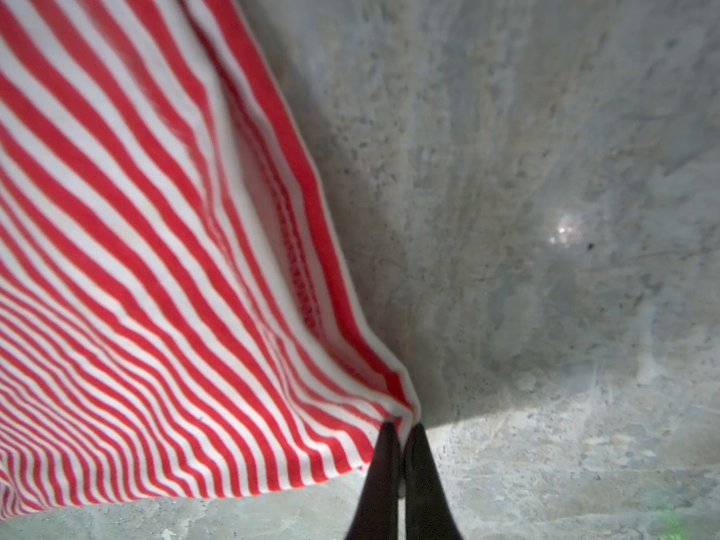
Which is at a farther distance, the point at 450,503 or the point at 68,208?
the point at 450,503

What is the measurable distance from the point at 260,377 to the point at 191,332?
2.4 centimetres

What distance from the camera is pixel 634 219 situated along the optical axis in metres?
0.06

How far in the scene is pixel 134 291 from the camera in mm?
96

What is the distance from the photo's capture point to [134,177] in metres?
0.08

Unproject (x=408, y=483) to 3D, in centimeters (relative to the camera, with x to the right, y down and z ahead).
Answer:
(1.2, 4.7, 7.1)

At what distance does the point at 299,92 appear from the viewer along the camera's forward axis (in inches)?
2.42

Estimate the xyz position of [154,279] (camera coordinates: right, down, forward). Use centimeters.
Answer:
(-5.7, 0.2, 9.2)

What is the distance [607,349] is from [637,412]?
2.4cm

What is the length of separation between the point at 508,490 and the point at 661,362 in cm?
6.7

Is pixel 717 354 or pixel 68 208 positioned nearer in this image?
pixel 717 354

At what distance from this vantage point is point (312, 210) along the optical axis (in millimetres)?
71

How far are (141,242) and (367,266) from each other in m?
0.06

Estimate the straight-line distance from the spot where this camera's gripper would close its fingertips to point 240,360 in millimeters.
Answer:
54

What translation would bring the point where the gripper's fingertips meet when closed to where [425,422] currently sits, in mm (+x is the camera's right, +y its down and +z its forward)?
(11, -4, 2)

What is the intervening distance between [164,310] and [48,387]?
72 millimetres

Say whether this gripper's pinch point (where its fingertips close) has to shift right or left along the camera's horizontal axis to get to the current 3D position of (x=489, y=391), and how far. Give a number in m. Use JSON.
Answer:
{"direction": "right", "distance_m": 0.027}

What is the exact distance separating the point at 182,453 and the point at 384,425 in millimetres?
98

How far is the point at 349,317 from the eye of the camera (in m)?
0.08

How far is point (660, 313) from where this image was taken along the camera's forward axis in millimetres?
63

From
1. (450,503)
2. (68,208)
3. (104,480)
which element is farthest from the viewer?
(104,480)

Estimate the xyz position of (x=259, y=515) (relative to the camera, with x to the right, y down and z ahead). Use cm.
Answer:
(-4.7, 11.0, 15.2)

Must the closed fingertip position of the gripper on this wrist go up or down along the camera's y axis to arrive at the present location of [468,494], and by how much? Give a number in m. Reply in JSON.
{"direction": "down", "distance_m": 0.028}

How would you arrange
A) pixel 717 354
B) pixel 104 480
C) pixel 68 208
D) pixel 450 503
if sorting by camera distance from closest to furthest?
pixel 717 354
pixel 68 208
pixel 450 503
pixel 104 480

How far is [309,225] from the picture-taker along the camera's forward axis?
73 mm

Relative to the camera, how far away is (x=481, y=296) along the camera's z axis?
0.07 m

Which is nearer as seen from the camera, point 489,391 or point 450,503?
point 489,391
